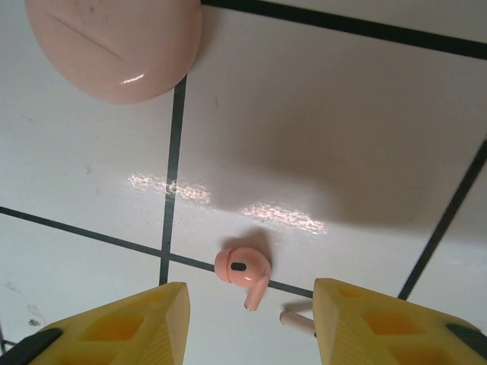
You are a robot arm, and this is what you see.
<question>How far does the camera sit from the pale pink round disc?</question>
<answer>Approximately 8.0 cm.</answer>
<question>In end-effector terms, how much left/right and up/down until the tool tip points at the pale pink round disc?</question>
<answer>Needs 3.6 cm to the left and 7.0 cm up to point at the pale pink round disc.</answer>
